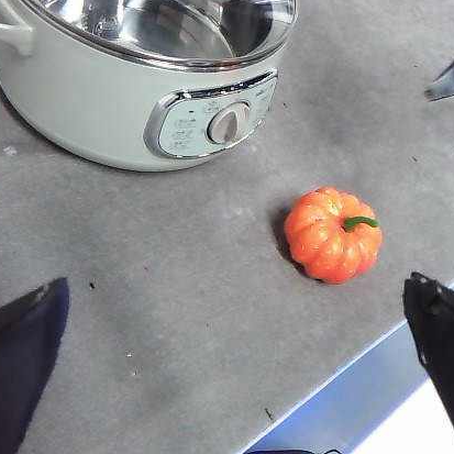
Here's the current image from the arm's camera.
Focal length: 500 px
Query: Would the orange pumpkin be in the half of this photo touching the neighbouring image if the neighbour went on the left?
Result: no
Query: Would a block dropped immediately to the image-left of the round knob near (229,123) crowd the space between the round knob and the orange pumpkin?
Result: no
Query: If this photo were rotated 180 degrees, which would then sit nearer the bottom edge, the lid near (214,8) or the round knob?
Result: the lid
